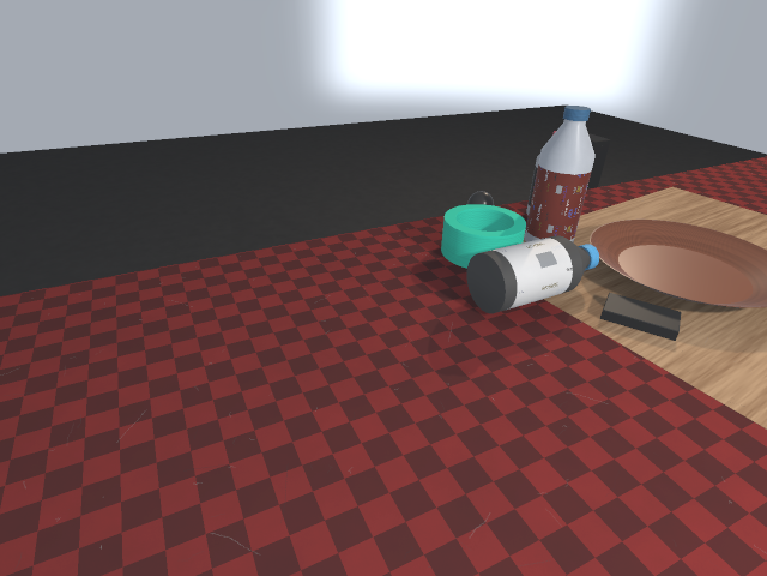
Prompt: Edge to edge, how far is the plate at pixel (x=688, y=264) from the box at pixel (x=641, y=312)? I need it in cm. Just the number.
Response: 1.4

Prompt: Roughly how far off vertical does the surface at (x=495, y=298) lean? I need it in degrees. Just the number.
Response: 0

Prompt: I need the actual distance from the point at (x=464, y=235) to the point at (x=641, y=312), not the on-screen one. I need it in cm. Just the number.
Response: 21.3

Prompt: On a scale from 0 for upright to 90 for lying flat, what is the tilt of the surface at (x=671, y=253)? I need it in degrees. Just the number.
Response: 90

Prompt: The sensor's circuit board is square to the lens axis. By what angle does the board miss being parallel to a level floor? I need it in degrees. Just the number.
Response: 59

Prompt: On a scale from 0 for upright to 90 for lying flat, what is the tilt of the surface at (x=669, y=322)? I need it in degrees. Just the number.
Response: 89

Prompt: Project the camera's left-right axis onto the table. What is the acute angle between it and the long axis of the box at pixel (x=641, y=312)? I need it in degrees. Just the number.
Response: 31

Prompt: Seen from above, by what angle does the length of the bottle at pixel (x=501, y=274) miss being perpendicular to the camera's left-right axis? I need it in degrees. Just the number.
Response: 63

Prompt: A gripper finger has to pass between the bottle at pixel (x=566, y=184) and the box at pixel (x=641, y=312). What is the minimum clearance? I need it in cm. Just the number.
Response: 12.6

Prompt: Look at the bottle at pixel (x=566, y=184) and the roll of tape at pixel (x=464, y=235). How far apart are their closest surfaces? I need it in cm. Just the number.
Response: 2.6

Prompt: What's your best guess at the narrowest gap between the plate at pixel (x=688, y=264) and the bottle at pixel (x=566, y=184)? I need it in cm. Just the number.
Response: 2.1

